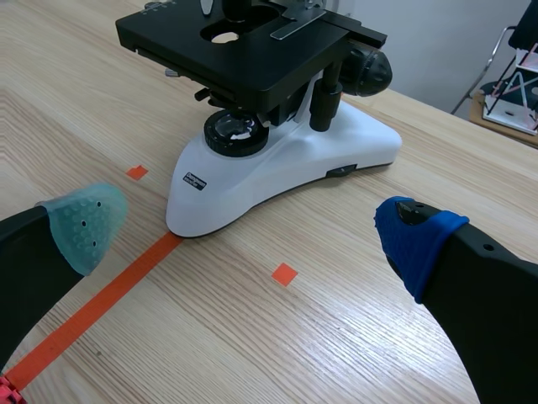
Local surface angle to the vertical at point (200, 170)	62°
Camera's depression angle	52°
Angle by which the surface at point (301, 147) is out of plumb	56°
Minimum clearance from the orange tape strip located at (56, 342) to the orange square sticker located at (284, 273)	10 centimeters
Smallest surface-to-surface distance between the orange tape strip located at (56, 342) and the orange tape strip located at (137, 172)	9 centimeters
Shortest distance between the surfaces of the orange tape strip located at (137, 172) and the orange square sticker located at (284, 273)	20 centimeters
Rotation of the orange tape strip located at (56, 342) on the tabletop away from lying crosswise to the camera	54°
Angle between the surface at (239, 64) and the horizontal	1°
